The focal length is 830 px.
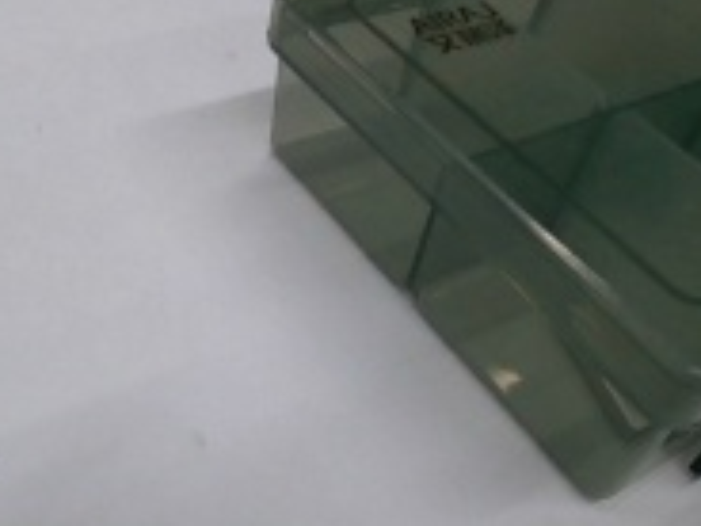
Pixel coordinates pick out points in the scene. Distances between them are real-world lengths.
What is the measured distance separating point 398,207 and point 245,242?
4.0 centimetres

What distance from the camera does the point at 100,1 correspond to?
27.0 cm

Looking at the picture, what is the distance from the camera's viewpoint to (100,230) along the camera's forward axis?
19.8 cm

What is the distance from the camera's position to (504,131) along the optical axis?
18.3 cm

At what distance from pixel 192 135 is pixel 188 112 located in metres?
0.011

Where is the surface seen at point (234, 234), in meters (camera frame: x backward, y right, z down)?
(-0.205, -0.029, -0.007)

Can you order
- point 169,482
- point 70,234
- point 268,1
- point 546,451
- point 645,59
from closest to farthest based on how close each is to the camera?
point 169,482 → point 546,451 → point 70,234 → point 645,59 → point 268,1

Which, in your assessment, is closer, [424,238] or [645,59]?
[424,238]

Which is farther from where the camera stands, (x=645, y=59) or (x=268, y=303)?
(x=645, y=59)

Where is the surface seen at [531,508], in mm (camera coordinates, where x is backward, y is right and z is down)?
(-165, 36, 49)

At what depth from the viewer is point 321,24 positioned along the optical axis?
0.209 m

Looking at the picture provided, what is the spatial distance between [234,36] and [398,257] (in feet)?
0.371

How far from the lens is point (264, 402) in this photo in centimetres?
17.1

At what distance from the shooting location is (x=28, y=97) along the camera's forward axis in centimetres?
22.9

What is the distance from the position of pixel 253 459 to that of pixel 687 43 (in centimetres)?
16.0

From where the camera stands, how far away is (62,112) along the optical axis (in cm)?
22.7

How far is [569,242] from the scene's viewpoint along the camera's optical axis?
0.173 meters

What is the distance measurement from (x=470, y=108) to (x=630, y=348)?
69 mm

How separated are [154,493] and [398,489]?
0.156ft

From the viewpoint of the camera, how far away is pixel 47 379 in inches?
6.51

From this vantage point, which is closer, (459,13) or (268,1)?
(459,13)

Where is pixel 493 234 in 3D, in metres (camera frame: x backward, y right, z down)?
(-0.161, 0.027, -0.005)

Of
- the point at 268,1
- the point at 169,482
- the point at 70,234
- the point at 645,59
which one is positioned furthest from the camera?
the point at 268,1
